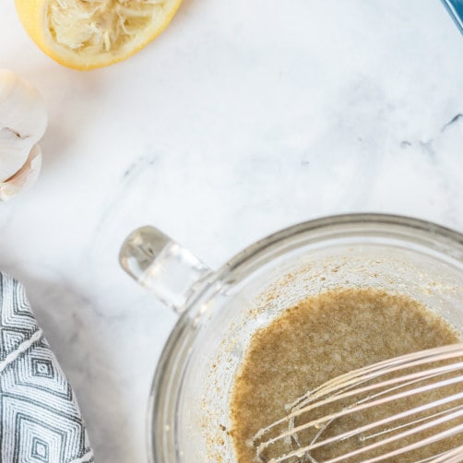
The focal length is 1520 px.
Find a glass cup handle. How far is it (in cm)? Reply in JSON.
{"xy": [162, 267], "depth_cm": 57.8}
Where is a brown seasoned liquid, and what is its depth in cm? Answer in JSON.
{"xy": [314, 362], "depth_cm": 59.8}
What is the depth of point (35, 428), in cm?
61.9
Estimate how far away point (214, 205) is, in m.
0.636
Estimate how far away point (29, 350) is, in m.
0.619
